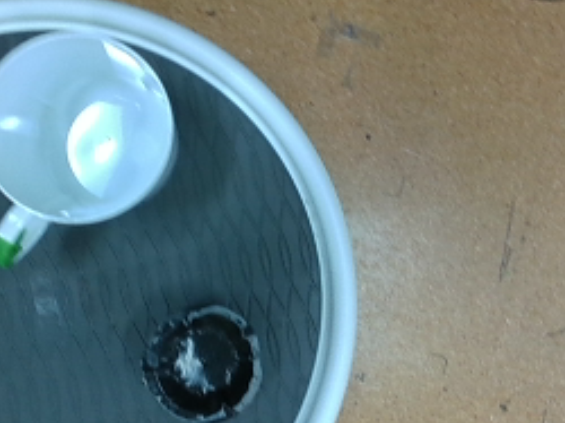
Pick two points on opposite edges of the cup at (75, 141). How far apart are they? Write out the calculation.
True span: about 7.0 cm
Edges: (63, 33), (85, 222)
Apparent span = sqrt((85 - 63)^2 + (222 - 33)^2) = 190 px
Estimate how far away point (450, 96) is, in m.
0.518
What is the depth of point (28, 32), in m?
0.334
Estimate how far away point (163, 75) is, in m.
0.338
